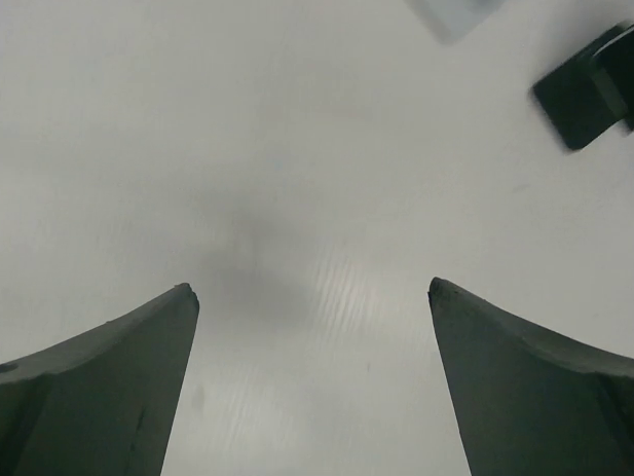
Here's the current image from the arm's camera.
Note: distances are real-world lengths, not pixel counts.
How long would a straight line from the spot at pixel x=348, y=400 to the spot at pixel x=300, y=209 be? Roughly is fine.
Around 6 inches

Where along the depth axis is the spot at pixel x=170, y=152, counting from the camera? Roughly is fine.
Around 12 inches

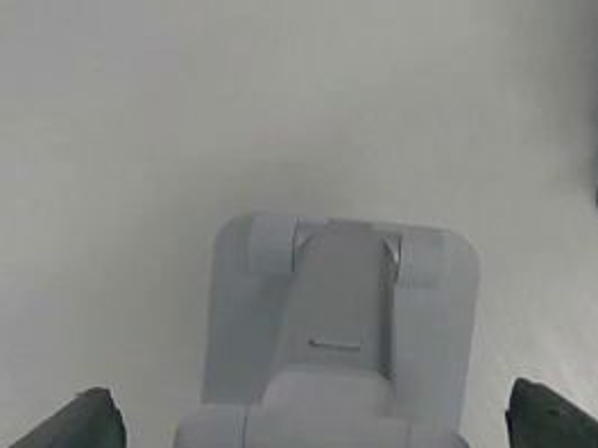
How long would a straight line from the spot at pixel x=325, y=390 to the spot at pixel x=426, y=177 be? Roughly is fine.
Around 7 inches

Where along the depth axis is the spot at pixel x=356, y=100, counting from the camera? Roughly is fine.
Around 13 inches

